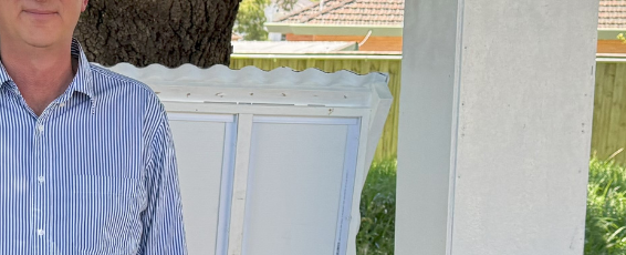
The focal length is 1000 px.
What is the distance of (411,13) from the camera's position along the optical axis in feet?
9.58

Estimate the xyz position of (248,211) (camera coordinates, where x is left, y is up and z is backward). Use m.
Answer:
(0.21, -0.27, -3.20)

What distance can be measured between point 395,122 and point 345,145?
32.0 ft

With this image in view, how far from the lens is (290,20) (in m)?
30.9

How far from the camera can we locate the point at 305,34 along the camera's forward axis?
3157 cm

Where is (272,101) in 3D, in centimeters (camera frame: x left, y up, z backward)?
(13, 8, -314)

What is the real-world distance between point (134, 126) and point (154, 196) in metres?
0.15

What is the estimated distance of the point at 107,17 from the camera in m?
3.72

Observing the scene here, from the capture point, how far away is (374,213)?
7397 millimetres

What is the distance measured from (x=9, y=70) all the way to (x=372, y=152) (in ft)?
5.21

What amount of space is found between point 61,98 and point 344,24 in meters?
27.5

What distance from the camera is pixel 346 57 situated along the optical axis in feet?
43.3

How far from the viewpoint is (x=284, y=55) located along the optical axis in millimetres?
14653

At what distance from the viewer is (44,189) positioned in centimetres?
175

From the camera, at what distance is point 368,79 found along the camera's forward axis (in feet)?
10.4

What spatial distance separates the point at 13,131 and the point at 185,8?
2.22 meters

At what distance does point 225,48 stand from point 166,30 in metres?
0.35

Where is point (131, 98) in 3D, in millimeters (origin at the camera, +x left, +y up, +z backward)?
(344, 56, -1873)
